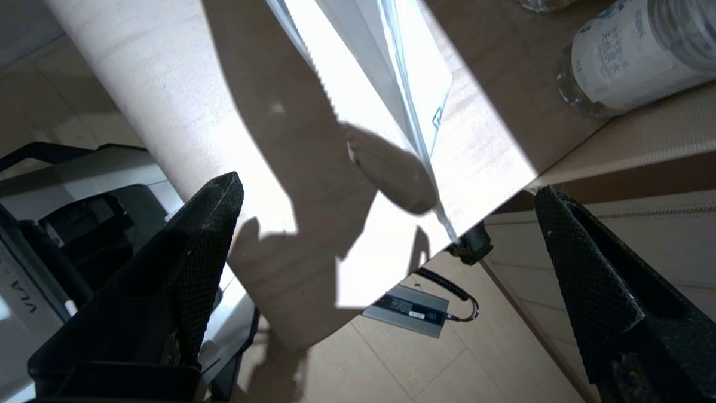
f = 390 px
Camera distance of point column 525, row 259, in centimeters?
82.2 centimeters.

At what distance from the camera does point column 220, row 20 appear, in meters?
0.240 meters.

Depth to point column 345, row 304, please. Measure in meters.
0.220 meters.

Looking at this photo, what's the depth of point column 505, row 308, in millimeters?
1057 millimeters.

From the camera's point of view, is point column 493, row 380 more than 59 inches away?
No.

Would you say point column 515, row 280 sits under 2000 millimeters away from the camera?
Yes.

